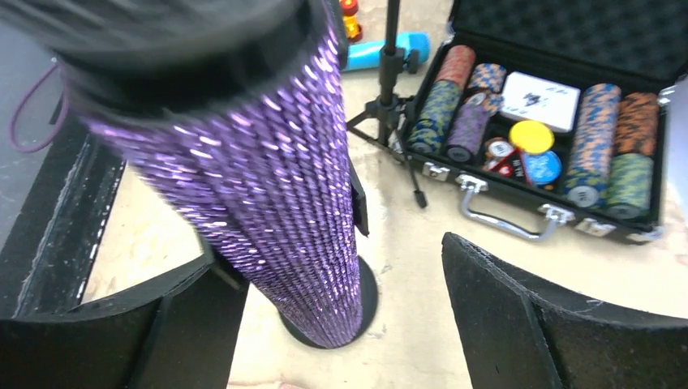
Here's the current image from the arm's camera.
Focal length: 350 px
the small tripod further than 20 centimetres from cam
Yes or no?
Yes.
Locate the glittery purple microphone with one point.
268,186
